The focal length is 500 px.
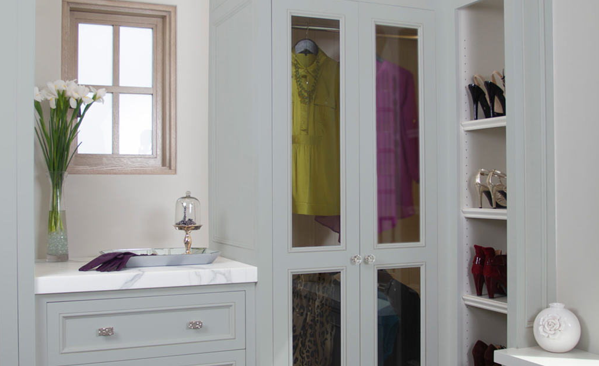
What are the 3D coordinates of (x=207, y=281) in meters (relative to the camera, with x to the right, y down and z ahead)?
(-0.34, 0.36, 1.84)

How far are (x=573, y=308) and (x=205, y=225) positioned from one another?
1.63m

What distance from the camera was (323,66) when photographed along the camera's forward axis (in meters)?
2.06

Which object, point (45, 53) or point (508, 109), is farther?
point (45, 53)

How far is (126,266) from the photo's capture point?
1.88 meters

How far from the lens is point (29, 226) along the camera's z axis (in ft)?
5.43

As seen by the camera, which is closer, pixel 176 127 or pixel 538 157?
pixel 538 157

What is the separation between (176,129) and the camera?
8.03 ft

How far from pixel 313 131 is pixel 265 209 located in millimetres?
374

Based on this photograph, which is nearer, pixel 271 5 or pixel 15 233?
pixel 15 233

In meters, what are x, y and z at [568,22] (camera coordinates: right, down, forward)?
(1.02, -0.61, 1.90)

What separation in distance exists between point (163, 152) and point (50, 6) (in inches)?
32.6

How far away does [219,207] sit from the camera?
2270 millimetres

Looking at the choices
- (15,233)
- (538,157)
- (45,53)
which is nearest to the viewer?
(15,233)

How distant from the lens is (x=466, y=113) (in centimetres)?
218

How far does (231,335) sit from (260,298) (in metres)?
0.17

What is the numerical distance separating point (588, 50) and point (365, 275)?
1194 millimetres

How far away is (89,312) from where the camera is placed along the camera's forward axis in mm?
1727

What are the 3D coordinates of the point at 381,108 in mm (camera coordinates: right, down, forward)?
(347, -315, 2111)

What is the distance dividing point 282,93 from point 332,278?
2.52ft

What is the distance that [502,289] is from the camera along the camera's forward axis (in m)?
2.12

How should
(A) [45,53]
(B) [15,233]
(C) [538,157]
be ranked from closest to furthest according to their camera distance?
(B) [15,233]
(C) [538,157]
(A) [45,53]

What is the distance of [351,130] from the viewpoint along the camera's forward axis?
2.06 meters
